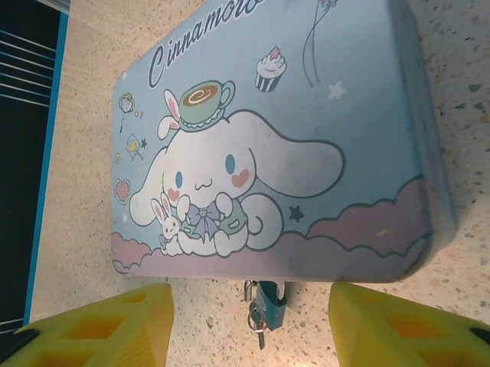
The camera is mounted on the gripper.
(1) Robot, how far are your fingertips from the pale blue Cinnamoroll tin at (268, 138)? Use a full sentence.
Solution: The gap from the gripper tips to the pale blue Cinnamoroll tin at (268, 138) is around 5.6 cm.
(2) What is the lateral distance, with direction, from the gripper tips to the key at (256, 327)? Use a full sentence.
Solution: The horizontal offset in the image from the tool tip to the key at (256, 327) is 0.5 cm right.
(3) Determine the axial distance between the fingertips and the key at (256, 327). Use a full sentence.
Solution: For the fingertips to be even with the key at (256, 327), the arm must advance 6.6 cm.
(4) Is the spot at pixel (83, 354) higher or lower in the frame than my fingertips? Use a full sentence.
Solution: The spot at pixel (83, 354) is lower in the frame.
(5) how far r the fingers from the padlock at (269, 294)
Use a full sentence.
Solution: The straight-line distance between the gripper tips and the padlock at (269, 294) is 7.9 cm.
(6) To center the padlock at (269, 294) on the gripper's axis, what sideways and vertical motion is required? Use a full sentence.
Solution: The in-plane displacement from the gripper axis to the padlock at (269, 294) amounts to 1.2 cm right and 5.6 cm down.
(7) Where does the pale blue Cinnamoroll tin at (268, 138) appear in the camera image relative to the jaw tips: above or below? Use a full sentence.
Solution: In the camera image, the pale blue Cinnamoroll tin at (268, 138) is above the jaw tips.
